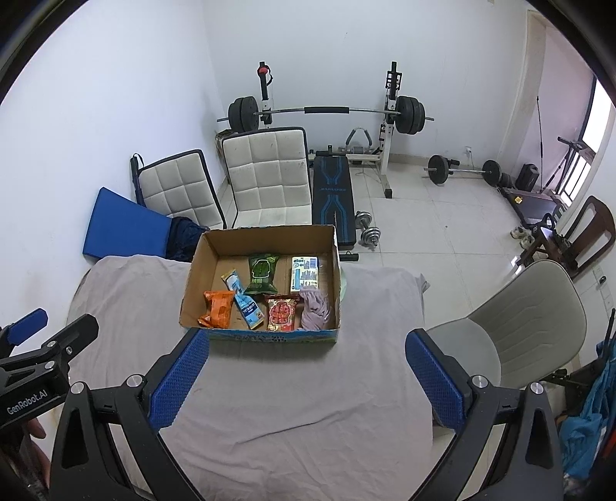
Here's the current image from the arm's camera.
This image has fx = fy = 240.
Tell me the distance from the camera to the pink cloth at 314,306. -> 18.9 in
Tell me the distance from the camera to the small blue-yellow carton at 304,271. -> 21.6 in
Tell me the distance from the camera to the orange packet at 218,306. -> 20.3 in
